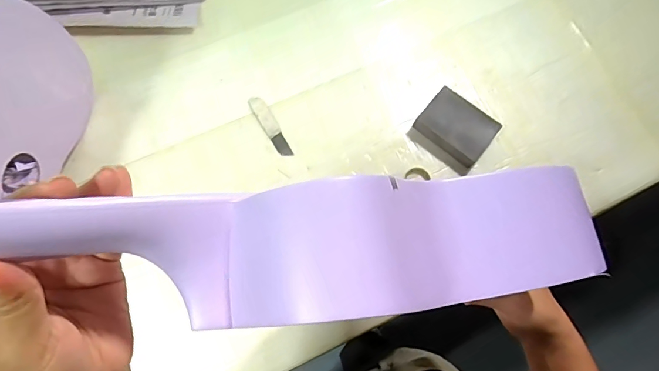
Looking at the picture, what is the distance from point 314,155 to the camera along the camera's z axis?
55.9 cm

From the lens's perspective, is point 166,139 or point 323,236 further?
point 166,139

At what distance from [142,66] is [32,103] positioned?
0.575 feet

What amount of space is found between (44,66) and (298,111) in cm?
30.5

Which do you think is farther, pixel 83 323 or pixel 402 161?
pixel 402 161

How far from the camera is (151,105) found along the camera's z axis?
581 millimetres

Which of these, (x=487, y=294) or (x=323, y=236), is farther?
(x=487, y=294)

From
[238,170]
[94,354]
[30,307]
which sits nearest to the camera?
[30,307]

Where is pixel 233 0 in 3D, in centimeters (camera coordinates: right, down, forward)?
(-14.7, -28.4, 63.3)

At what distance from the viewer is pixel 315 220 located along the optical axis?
19.9cm

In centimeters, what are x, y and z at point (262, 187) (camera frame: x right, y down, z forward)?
(-8.9, 0.3, 54.2)

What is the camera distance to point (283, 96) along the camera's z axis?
23.01 inches

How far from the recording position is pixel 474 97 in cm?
58.7

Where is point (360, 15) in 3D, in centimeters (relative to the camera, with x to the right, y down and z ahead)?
(4.6, -25.9, 63.0)

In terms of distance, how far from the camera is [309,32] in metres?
0.619

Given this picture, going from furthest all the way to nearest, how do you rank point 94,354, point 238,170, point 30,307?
point 238,170, point 94,354, point 30,307

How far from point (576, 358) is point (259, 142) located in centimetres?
42.4

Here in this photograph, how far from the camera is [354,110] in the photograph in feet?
1.903

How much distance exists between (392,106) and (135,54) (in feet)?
1.255

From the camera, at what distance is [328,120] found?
1.892 ft

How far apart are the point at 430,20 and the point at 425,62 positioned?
2.65 inches

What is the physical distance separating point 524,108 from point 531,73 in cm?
5.1

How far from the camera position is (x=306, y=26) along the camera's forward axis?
622mm
